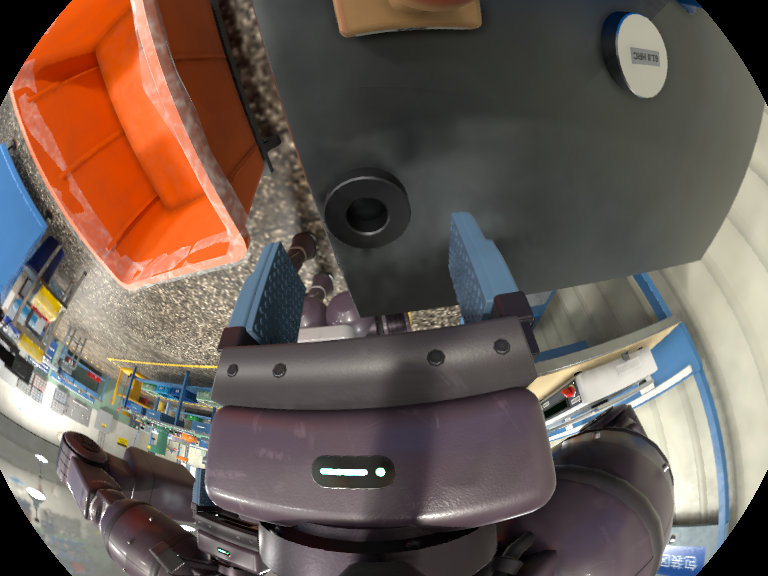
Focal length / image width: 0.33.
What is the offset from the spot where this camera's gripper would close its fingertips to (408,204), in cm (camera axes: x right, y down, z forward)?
(2.2, -3.0, 1.1)

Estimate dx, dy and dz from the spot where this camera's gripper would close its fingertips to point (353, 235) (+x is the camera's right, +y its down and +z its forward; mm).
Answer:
(-11, -15, 26)

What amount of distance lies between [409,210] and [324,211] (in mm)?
49

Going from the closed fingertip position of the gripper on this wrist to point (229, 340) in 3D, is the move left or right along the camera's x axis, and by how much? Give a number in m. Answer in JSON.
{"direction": "left", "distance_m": 0.049}

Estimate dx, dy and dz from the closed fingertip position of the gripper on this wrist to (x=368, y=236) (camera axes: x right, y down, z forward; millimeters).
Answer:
(-2, -15, 27)

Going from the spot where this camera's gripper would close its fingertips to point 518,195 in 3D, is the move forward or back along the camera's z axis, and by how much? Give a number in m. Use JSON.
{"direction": "forward", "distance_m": 0.021}

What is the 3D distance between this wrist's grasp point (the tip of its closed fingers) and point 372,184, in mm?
38

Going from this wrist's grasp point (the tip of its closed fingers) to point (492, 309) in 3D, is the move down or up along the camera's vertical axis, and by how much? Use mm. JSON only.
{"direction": "down", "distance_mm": 25}

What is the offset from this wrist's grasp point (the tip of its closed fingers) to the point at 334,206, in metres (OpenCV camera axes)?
(-0.021, -0.029, 0.009)

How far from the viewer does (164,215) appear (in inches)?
27.96

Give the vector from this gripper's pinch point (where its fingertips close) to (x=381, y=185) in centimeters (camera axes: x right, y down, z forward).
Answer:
(0.6, -3.8, 0.0)

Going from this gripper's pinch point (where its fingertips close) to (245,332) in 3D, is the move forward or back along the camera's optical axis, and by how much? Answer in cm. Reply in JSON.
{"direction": "back", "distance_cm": 4.5}

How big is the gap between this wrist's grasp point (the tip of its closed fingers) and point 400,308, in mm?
121

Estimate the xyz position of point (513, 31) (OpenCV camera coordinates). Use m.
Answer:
(0.066, -0.130, 0.070)

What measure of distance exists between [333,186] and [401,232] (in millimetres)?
50

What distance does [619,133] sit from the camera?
0.333 ft

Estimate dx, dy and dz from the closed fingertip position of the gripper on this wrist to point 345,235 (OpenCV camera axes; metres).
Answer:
(-0.016, -0.015, 0.025)

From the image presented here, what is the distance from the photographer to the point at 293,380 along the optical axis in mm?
63

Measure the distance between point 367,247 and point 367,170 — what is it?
0.050 metres

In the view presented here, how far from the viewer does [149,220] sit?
2.124ft
